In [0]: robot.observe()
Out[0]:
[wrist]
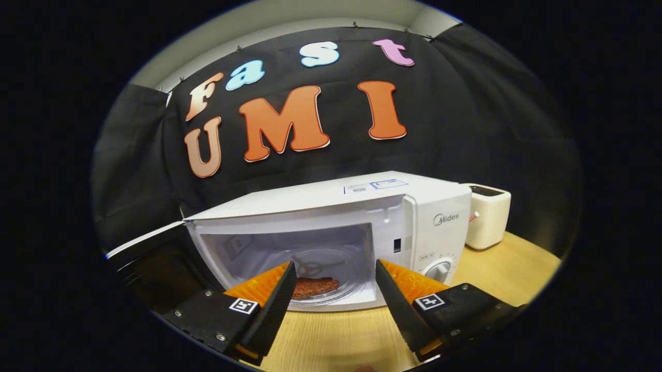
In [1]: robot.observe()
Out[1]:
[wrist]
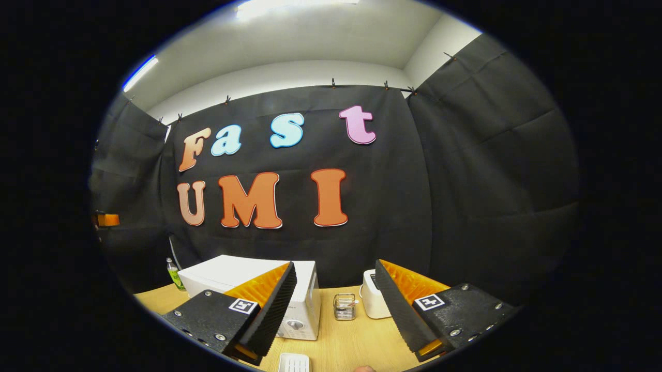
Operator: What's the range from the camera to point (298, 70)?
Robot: 133cm
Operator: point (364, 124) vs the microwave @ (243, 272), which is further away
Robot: Point (364, 124)
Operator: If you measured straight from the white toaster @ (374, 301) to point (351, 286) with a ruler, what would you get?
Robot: 36cm
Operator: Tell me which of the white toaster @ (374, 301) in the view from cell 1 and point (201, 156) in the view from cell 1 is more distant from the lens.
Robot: Point (201, 156) in the view from cell 1
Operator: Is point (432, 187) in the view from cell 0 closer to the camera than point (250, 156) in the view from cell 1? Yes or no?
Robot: Yes
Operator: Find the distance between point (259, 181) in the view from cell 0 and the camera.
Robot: 58cm
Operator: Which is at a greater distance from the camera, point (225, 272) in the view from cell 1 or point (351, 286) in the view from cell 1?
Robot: Point (351, 286) in the view from cell 1
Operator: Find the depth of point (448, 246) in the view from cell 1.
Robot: 62cm
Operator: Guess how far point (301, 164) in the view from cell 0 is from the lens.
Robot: 57cm
